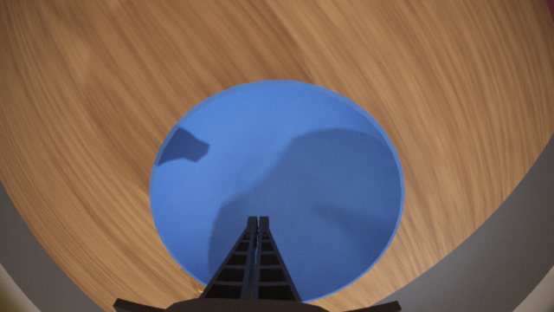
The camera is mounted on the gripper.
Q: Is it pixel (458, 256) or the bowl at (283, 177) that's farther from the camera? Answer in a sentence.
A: Of pixel (458, 256) and the bowl at (283, 177), the one with the larger depth is pixel (458, 256).
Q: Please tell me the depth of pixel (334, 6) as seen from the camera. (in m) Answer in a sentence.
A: From the viewpoint of this photo, pixel (334, 6) is 0.147 metres away.
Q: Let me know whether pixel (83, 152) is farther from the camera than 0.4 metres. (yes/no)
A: no
